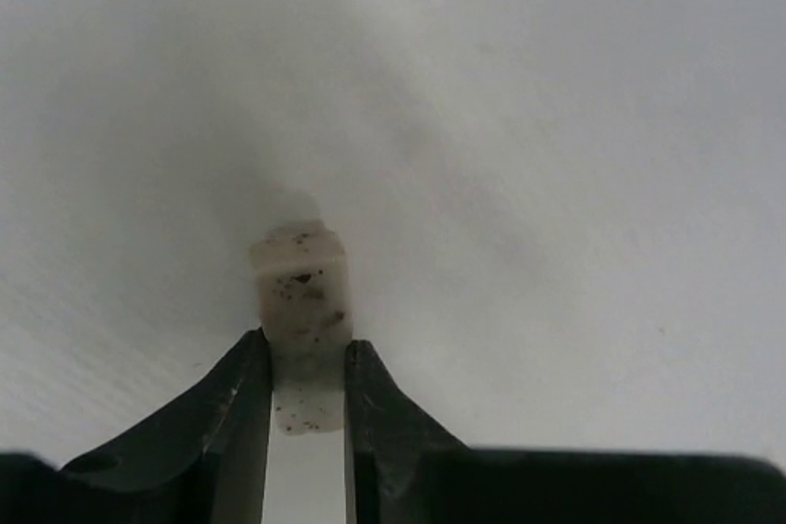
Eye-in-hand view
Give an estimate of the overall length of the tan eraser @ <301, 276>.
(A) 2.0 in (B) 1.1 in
(A) 2.0 in
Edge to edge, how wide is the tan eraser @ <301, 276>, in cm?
1.9 cm
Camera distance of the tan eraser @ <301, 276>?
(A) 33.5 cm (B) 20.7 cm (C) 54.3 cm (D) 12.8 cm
(D) 12.8 cm
